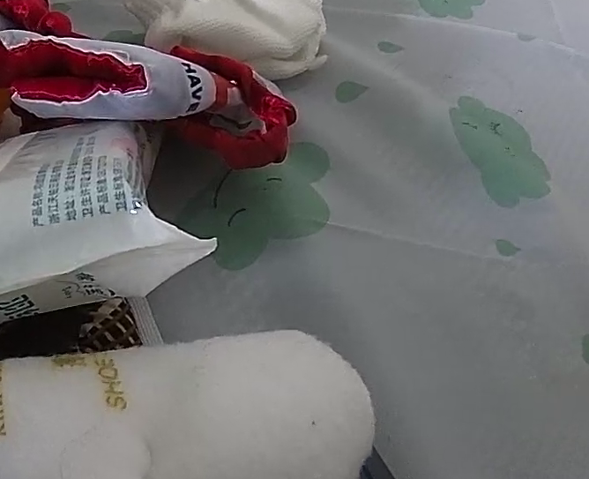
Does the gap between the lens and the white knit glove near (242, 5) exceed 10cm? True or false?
true
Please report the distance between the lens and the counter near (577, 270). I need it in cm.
17.4cm.
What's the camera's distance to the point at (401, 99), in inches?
About 9.0in from the camera.
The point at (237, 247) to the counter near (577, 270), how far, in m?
My estimate is 0.119m.
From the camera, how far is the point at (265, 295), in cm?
Roughly 16.0cm.
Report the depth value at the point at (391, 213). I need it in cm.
I'd say 18.4cm.
